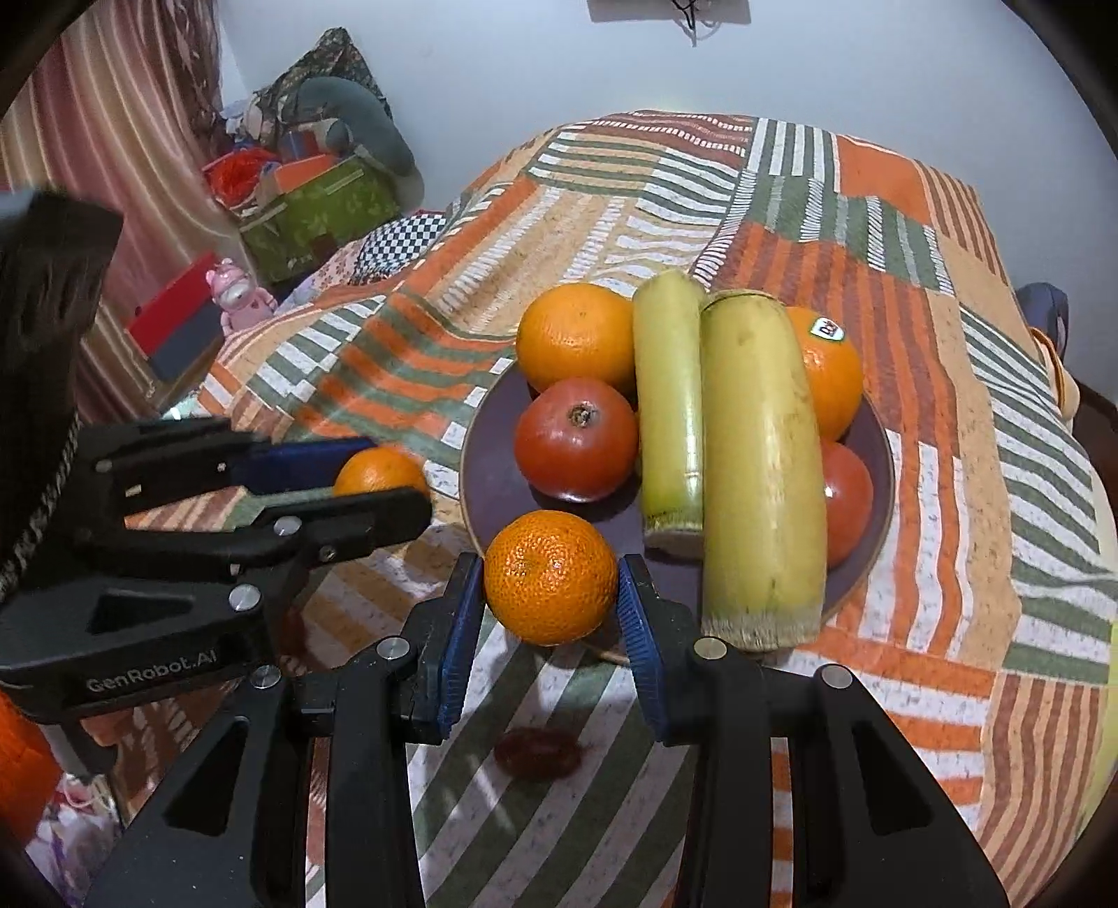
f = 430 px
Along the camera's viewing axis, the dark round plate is 18 centimeters out.
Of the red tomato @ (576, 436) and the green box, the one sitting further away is the green box.
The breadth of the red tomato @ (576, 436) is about 5 centimeters.
